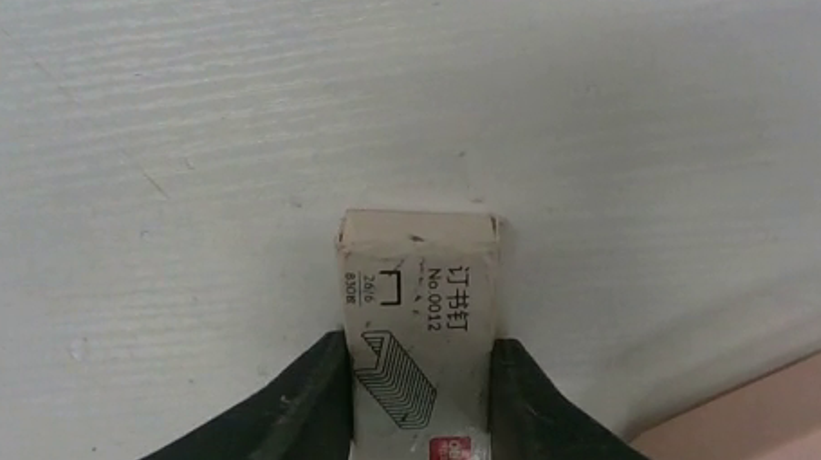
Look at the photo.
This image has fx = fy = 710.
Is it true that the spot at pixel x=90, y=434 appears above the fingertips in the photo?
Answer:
no
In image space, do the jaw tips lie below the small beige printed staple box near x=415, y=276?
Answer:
yes
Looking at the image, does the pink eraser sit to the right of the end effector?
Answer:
yes
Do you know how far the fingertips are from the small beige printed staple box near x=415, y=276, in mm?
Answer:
around 27 mm
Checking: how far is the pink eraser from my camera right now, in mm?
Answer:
around 140 mm
